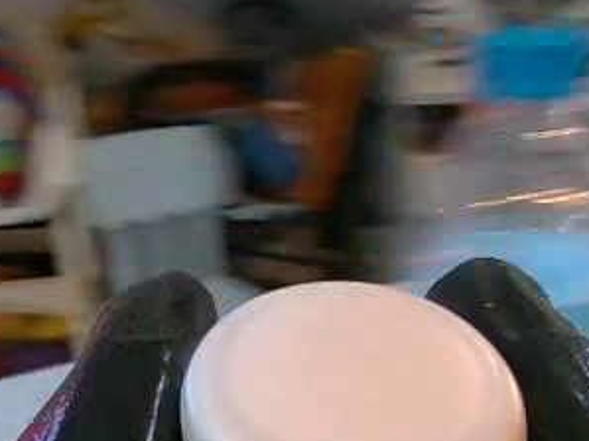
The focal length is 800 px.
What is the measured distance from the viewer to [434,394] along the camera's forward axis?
0.210ft

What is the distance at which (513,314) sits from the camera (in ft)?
0.26

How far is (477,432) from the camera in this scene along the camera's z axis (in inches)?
2.41

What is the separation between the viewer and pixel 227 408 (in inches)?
2.47

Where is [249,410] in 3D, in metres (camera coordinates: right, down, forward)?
(-0.004, 0.015, 0.062)

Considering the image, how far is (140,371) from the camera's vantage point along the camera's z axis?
0.07 m

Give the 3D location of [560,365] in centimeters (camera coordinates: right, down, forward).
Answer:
(2.3, 1.2, 6.9)

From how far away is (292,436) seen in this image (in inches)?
2.39

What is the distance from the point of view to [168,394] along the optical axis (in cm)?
6.8

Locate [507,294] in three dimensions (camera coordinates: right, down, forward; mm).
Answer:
(21, 7, 82)

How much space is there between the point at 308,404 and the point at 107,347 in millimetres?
20

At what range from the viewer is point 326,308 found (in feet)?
0.24

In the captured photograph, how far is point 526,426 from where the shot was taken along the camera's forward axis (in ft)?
0.21

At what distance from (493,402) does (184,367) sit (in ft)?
0.09
